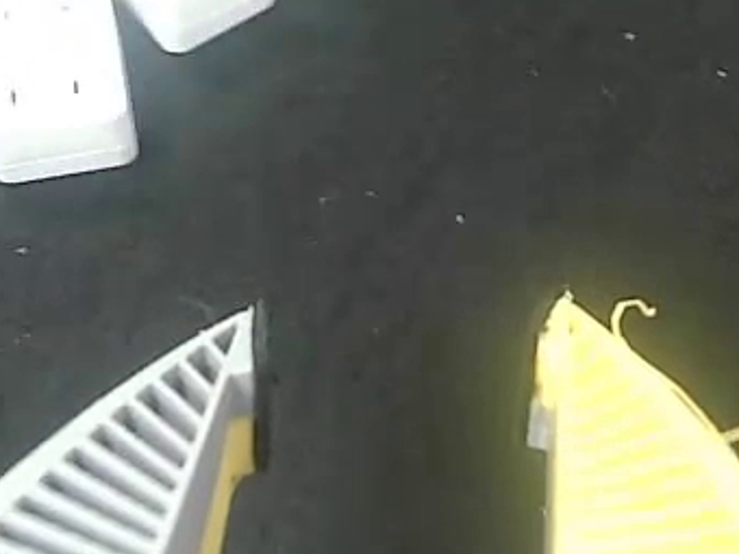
### Which is further into the scene, point (307,98) or point (153,446)?
point (307,98)

### Which is further into the scene, point (485,300) or point (209,398)?
point (485,300)

### Which is further into the scene, point (124,396) or point (355,379)?
point (355,379)

### Checking: how far is point (185,181) from my camera right now? (in cm) Digits only.
21.3

### Calculate the distance from point (124,396) to point (153,446). (in cm) Digits only.
0.7

